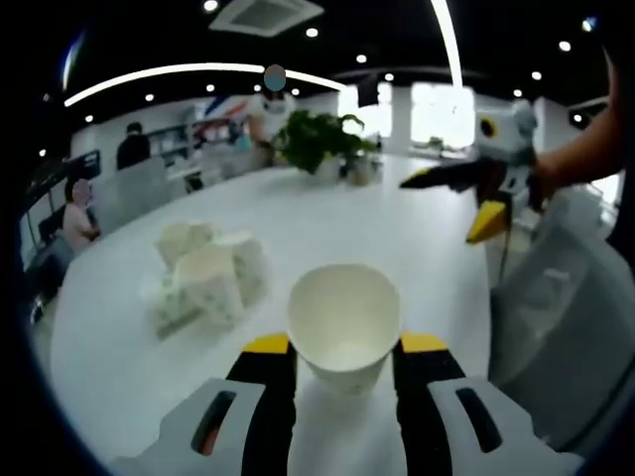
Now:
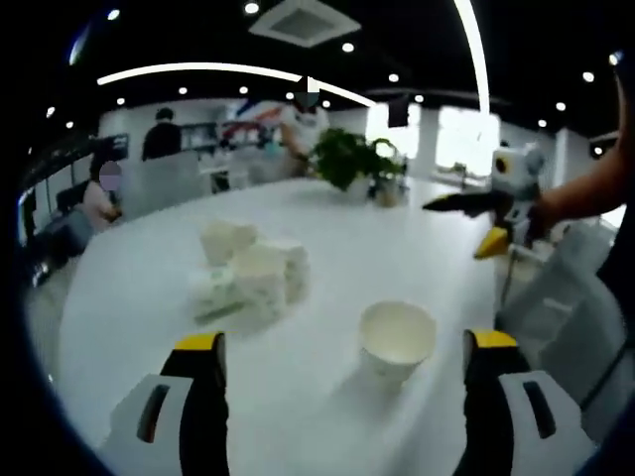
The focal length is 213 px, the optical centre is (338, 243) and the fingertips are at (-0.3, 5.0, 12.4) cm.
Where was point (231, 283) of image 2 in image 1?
[181, 290]
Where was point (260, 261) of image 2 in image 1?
[206, 262]
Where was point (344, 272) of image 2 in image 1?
[311, 261]
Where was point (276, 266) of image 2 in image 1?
[223, 264]
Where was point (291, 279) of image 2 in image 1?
[243, 276]
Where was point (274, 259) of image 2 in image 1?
[221, 256]
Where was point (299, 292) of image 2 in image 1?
[256, 289]
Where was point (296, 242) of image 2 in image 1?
[246, 234]
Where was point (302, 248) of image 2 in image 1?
[253, 240]
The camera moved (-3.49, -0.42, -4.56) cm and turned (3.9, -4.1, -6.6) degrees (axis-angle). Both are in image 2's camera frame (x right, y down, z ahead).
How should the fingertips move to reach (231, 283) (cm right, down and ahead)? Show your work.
Match in image 1: (181, 290)
Lens distortion: too large to triangulate
Estimated depth ≈ 25.7 cm
Right of the camera ≈ -14.3 cm
Down from the camera ≈ 5.3 cm
From the fingertips = (right, down, depth) - fingertips = (-14.3, 5.3, 25.7) - (-0.3, 5.0, 12.4) = (-14.0, 0.3, 13.3) cm
Between the fingers? no
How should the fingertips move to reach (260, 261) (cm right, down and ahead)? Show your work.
Match in image 1: (206, 262)
Lens distortion: too large to triangulate
Estimated depth ≈ 25.3 cm
Right of the camera ≈ -9.7 cm
Down from the camera ≈ 2.2 cm
From the fingertips = (right, down, depth) - fingertips = (-9.7, 2.2, 25.3) - (-0.3, 5.0, 12.4) = (-9.4, -2.8, 12.9) cm
Between the fingers? no
